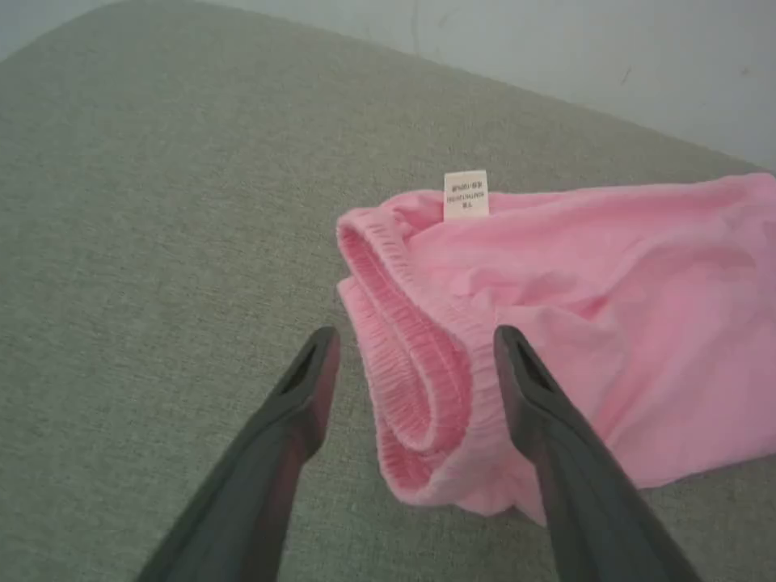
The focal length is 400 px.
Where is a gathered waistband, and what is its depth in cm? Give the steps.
Position in the image: (411, 364)
Edge pixels: (400, 239), (462, 496)
Apparent size = √((462 - 400)² + (496 - 239)²) = 264 px
Real size ≈ 9.0 cm
Distance = focal length · real size / apparent size = 400 · 9.0 / 264 = 13.6 cm
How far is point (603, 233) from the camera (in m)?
0.217
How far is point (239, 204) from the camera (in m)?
0.213
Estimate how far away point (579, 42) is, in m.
0.464
